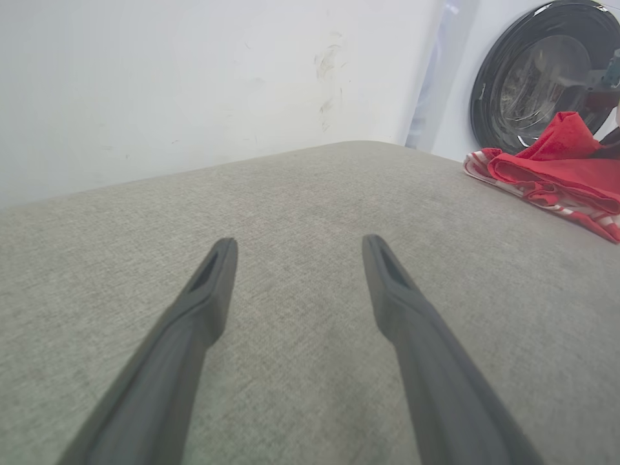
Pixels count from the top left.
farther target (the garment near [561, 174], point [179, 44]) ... point [179, 44]
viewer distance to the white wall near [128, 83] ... 39.9 cm
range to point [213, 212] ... 24.5 cm
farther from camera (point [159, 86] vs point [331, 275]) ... point [159, 86]
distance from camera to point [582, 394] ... 14.0 cm
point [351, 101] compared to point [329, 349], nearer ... point [329, 349]
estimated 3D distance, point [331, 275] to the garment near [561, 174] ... 27.4 cm
